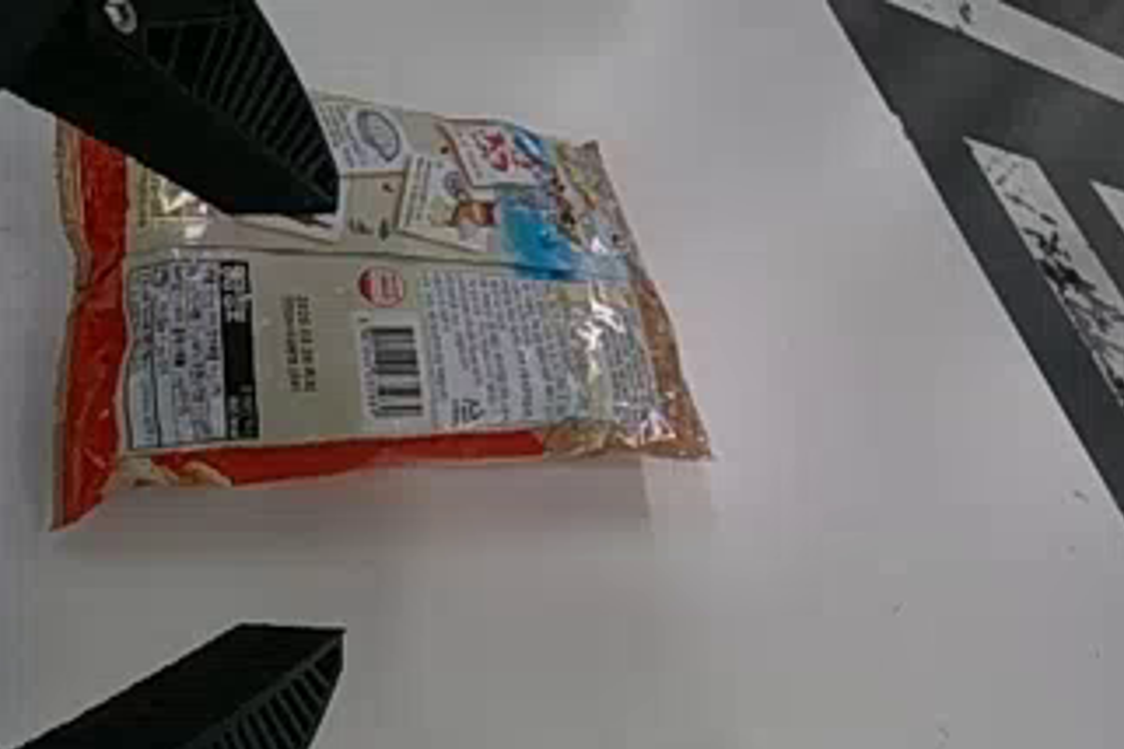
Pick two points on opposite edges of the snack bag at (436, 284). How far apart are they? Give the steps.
Real span: about 20.4 cm
Edge pixels: (72, 322), (643, 263)
Apparent span = sqrt((643 - 72)^2 + (322 - 263)^2) = 574 px
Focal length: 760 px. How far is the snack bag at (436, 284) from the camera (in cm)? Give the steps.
Depth = focal length * real span / apparent span = 760 * 20.4 / 574 = 27.0 cm
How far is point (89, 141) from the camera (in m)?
0.26
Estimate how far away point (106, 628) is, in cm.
20.7
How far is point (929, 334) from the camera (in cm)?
46.9
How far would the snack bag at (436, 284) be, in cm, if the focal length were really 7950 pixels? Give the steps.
Depth = focal length * real span / apparent span = 7950 * 20.4 / 574 = 282.5 cm
